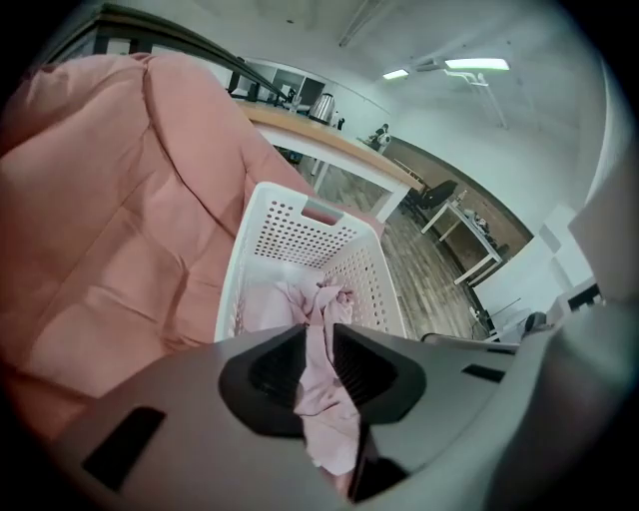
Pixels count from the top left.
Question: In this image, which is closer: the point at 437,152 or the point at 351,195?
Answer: point at 351,195

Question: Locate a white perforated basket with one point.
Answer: 299,225

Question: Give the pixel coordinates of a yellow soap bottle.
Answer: Not in view

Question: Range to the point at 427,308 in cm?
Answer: 114.2

